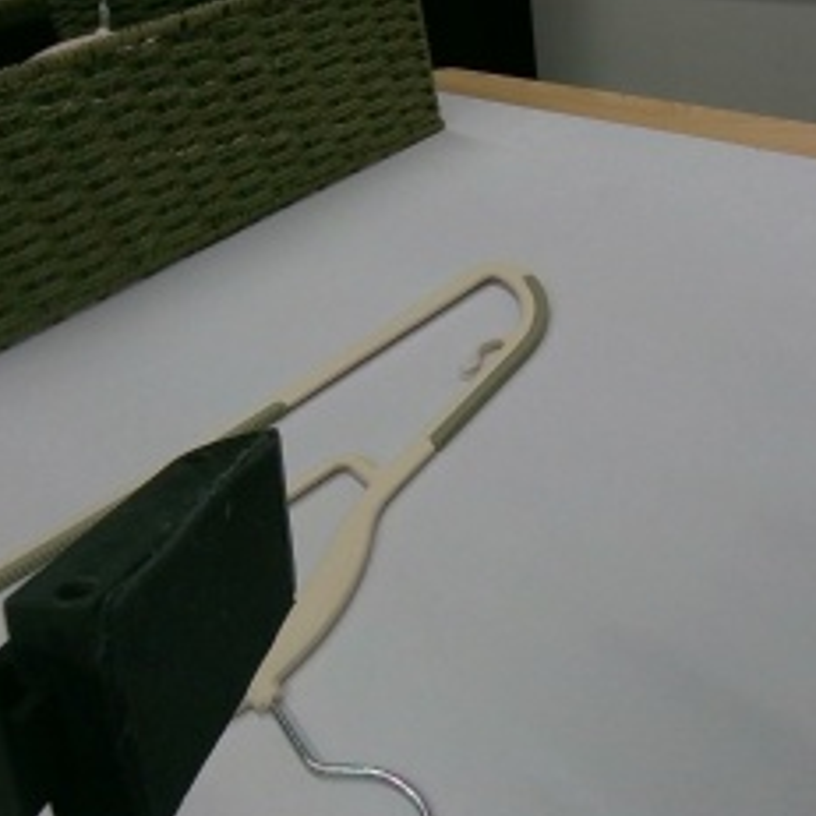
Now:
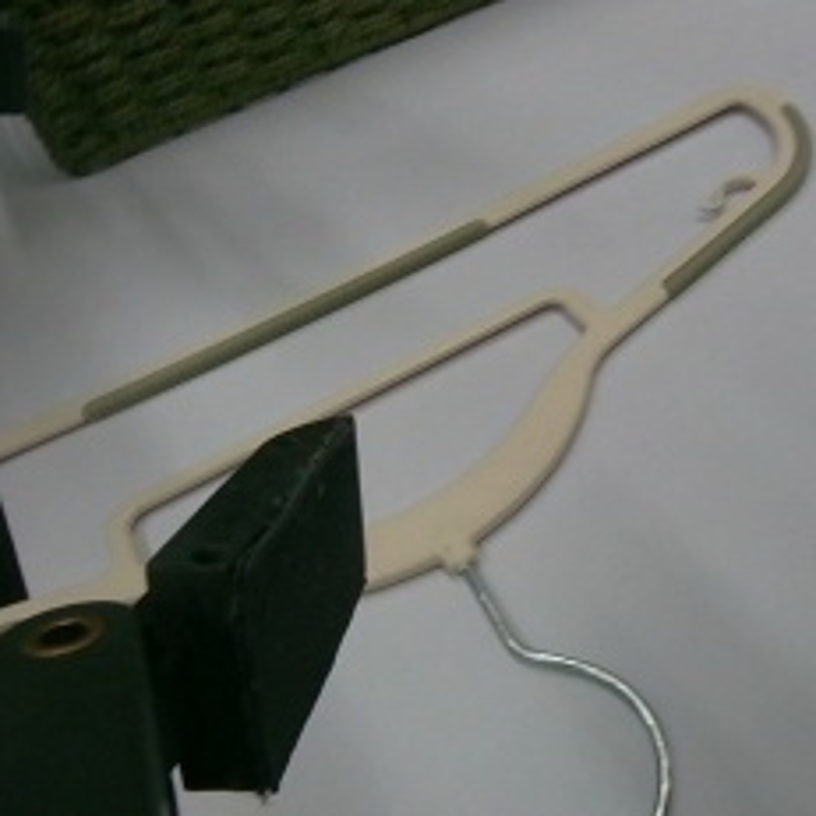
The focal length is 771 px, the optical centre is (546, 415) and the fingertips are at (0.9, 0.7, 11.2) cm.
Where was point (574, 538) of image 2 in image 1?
[363, 664]
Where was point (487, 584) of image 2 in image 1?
[290, 717]
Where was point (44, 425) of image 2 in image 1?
out of view
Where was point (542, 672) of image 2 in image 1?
[339, 783]
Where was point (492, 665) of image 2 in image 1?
[297, 785]
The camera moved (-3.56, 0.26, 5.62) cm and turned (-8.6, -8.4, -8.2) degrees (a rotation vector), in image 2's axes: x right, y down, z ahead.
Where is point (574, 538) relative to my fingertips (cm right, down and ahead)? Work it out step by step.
Match in image 1: (363, 664)
Lens distortion: small
With the camera's turn undone = (363, 664) rotated by (8.6, 8.4, 8.2) degrees = (460, 518)
Shift in x = 460 − 574 = -114 px
Pixels from centre = 460 − 546 = -86 px
Depth = (focal length × move right − pixels from centre × move ahead) ÷ shift = (771 × (-3.56) − (-86) × 5.62) ÷ (-114) = (-2744.76 − (-483.32)) ÷ (-114) = -2261.44 ÷ (-114) = 19.8 cm
Right of the camera = (x − centre x) × depth ÷ focal length = (574 − 546) × 19.8 ÷ 771 = 0.7 cm
Down from the camera = (y − centre y) × depth ÷ focal length = (538 − 415) × 19.8 ÷ 771 = 3.2 cm
From the fingertips = (right, down, depth) − fingertips = (0.7, 3.2, 19.8) − (0.9, 0.7, 11.2) = (-0.2, 2.5, 8.6) cm
Between the fingers? no
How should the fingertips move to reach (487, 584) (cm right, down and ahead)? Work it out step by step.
Match in image 1: (290, 717)
Lens distortion: small
With the camera's turn undone = (290, 717) rotated by (8.6, 8.4, 8.2) degrees = (389, 553)
Shift in x = 389 − 487 = -98 px
Pixels from centre = 389 − 546 = -157 px
Depth = (focal length × move right − pixels from centre × move ahead) ÷ shift = (771 × (-3.56) − (-157) × 5.62) ÷ (-98) = (-2744.76 − (-882.34)) ÷ (-98) = -1862.42 ÷ (-98) = 19.0 cm
Right of the camera = (x − centre x) × depth ÷ focal length = (487 − 546) × 19.0 ÷ 771 = -1.5 cm
Down from the camera = (y − centre y) × depth ÷ focal length = (584 − 415) × 19.0 ÷ 771 = 4.2 cm
From the fingertips = (right, down, depth) − fingertips = (-1.5, 4.2, 19.0) − (0.9, 0.7, 11.2) = (-2.4, 3.5, 7.8) cm
Between the fingers? no
